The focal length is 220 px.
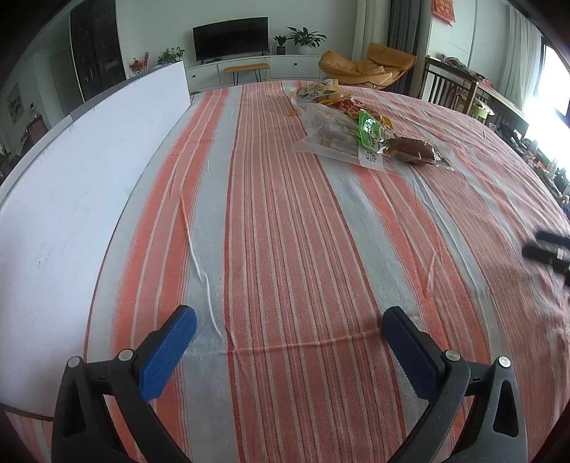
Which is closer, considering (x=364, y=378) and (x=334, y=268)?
(x=364, y=378)

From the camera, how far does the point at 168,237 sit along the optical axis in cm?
14.2

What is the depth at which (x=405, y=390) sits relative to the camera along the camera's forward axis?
0.083 m

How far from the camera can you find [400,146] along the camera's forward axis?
0.189 m

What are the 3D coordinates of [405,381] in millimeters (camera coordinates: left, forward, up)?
(-61, 86, -71)

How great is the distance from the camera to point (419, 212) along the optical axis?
0.517 ft

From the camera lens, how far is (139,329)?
0.332 feet

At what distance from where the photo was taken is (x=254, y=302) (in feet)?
0.378

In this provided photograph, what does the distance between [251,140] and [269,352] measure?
0.208m

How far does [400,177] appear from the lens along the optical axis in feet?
0.604

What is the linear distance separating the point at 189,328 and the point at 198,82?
273.0 cm

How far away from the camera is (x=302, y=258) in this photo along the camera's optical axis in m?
0.132

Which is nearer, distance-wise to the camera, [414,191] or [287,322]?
[287,322]

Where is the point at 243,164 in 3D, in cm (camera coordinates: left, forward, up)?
(4.1, 19.1, 7.5)

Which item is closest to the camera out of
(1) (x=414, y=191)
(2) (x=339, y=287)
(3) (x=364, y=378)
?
(3) (x=364, y=378)

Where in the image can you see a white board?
(89, 178)

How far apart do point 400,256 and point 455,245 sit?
0.059 m

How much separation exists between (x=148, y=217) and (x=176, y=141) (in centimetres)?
13.6
